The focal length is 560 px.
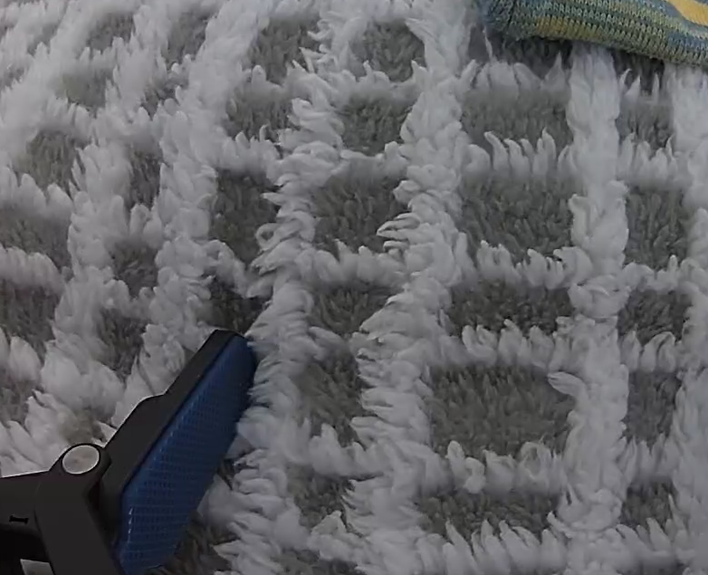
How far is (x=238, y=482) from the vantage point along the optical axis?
4.72 inches

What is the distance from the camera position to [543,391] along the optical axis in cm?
10.9

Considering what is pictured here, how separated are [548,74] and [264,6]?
0.091 meters

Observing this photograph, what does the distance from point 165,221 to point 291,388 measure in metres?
0.057

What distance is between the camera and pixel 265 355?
0.127 meters

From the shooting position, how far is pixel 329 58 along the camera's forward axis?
0.144 meters

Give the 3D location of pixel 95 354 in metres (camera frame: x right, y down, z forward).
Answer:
(-0.070, 0.020, 0.138)

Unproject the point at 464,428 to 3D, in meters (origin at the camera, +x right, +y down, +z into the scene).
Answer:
(0.022, 0.030, 0.111)

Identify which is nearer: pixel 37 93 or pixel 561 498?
pixel 561 498

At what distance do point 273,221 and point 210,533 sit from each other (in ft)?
0.253

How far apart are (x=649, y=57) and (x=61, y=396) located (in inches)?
7.28

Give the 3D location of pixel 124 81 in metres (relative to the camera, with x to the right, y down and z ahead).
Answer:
(-0.078, -0.062, 0.162)

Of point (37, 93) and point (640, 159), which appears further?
point (37, 93)

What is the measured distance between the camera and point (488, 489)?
0.106 m

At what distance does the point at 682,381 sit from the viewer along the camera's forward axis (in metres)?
0.101

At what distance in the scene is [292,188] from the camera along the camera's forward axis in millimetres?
136

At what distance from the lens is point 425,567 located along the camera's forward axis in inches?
4.13

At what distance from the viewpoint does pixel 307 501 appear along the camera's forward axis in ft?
0.377

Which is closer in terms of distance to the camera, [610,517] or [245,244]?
[610,517]

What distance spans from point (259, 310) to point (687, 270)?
99mm

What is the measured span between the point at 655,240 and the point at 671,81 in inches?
1.80
